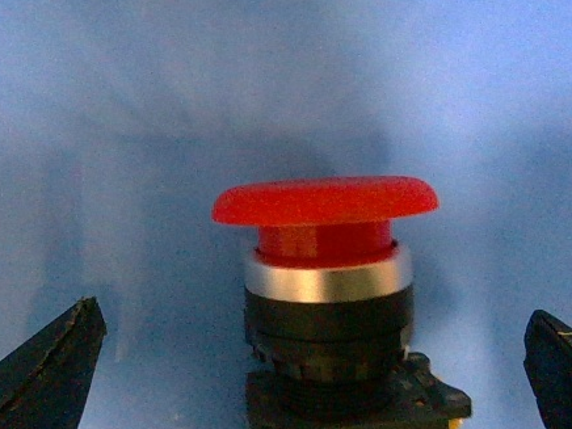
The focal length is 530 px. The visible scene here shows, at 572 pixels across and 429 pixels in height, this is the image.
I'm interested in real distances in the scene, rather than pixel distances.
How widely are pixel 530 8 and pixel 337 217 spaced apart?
8.0 centimetres

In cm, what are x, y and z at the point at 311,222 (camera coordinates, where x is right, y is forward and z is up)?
(0.4, 8.4, -0.1)

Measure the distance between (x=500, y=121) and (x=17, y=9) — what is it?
11.1cm

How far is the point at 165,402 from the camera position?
112mm

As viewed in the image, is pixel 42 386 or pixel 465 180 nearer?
pixel 42 386

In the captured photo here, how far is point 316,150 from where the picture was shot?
0.12 m

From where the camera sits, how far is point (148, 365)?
0.11m

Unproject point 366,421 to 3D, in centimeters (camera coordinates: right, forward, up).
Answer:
(1.3, 8.4, -3.3)

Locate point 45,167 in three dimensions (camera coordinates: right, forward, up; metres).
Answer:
(-0.051, 0.109, 0.010)

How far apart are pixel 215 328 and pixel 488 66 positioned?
8.6 cm

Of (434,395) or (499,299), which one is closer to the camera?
(434,395)

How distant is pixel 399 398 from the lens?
90mm

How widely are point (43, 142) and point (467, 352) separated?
0.10 m

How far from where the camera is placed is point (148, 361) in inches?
4.40

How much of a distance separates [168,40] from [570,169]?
0.318ft

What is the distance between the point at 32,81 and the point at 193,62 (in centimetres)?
3.5

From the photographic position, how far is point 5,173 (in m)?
0.11

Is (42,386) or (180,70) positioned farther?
(180,70)

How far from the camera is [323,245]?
3.46 inches

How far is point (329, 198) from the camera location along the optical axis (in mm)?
85

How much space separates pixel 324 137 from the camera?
0.12 meters
